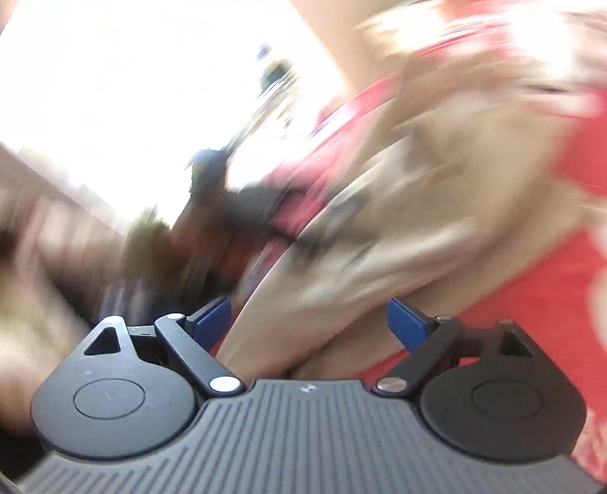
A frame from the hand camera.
Can you tell how much farther the camera is from the point at (x=289, y=29) than from the point at (x=401, y=427)? Use cm. Return JSON. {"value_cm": 124.4}
How far does the point at (x=527, y=350) lie from the point of view of this shot? Use cm. Return JSON. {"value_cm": 6.0}
Check: the point at (x=402, y=453) nearer than 9 cm to camera? Return JSON. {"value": true}
Of the point at (x=259, y=51) and the point at (x=310, y=31), which sits deeper in the scene? Return JSON. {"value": "point at (x=259, y=51)"}
I'd like the distance from the camera to the point at (x=189, y=402). Use cm. Return JSON. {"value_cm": 4.8}
how far away is the point at (x=527, y=350) from the point at (x=189, y=402)
Use cm. Return JSON. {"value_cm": 9.0}
